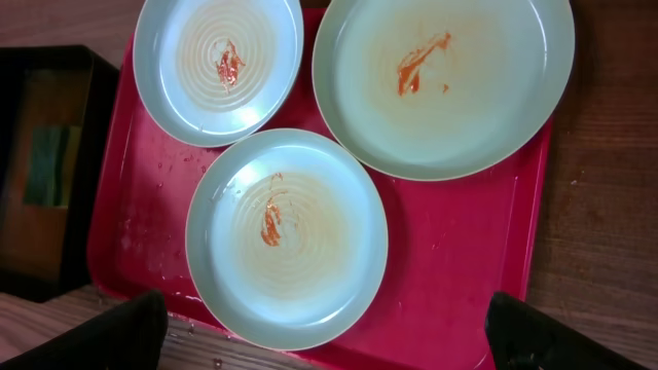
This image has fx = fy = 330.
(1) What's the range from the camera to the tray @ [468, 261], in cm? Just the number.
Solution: 25.4
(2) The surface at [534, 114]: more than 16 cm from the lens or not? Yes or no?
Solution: Yes.
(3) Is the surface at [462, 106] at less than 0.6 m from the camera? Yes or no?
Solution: Yes.
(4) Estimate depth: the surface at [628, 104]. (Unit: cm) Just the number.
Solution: 23.6
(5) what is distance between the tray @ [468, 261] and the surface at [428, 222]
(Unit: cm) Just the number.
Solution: 4.1
